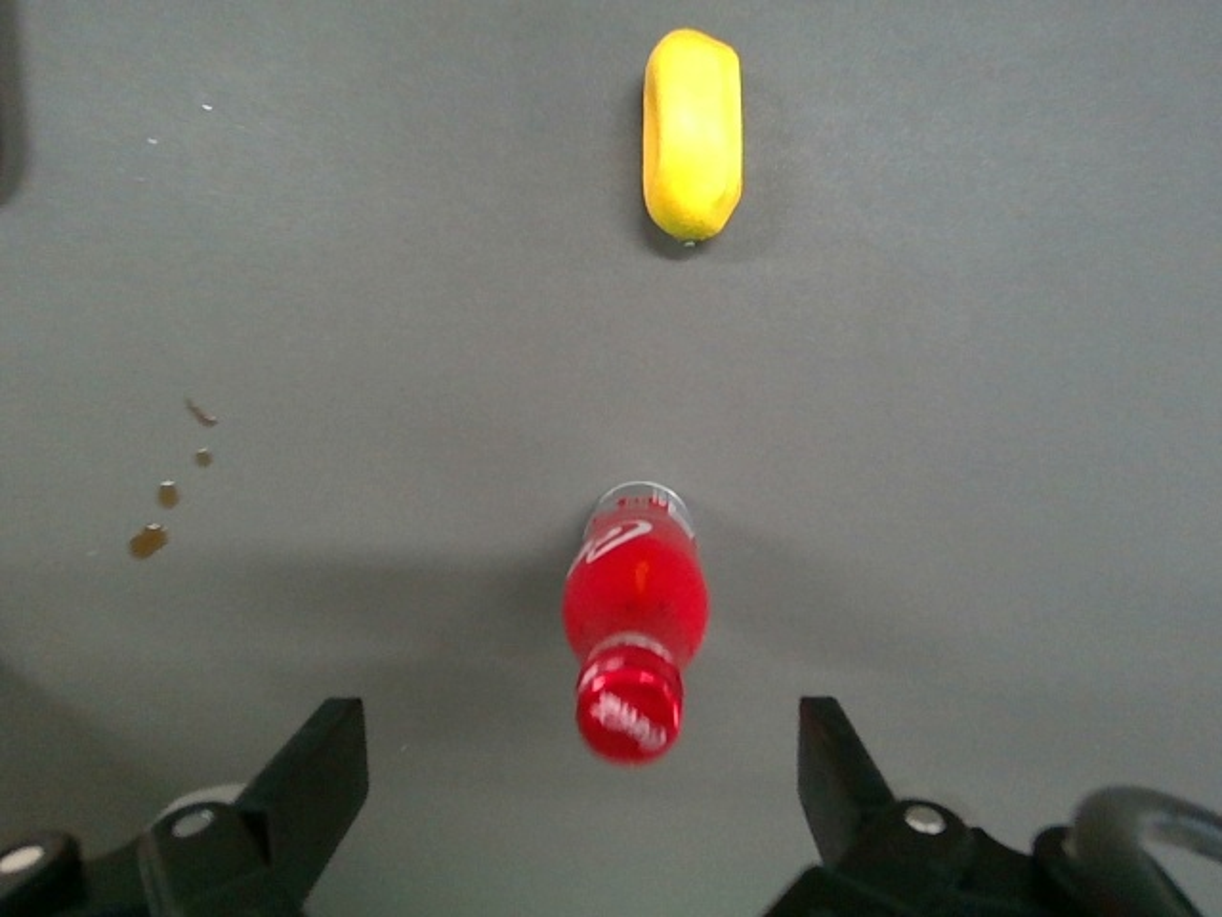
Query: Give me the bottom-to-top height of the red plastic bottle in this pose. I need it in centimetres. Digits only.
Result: 19.2
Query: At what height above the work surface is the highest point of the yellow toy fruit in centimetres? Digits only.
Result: 4.4
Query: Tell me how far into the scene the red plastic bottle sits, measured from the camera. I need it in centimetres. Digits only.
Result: 21.4
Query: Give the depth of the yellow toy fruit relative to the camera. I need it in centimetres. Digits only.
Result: 29.5
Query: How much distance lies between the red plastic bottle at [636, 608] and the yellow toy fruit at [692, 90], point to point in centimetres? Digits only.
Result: 20.9
